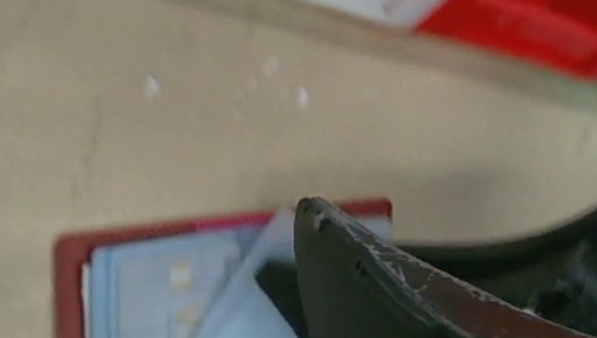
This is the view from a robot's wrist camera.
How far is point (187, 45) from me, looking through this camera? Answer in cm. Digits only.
27.0
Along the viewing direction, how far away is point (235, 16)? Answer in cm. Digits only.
27.9
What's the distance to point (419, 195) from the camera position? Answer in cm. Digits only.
35.7
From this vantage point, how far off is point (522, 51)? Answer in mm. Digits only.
326
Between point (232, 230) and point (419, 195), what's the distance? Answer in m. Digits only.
0.105
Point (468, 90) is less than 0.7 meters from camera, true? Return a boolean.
True
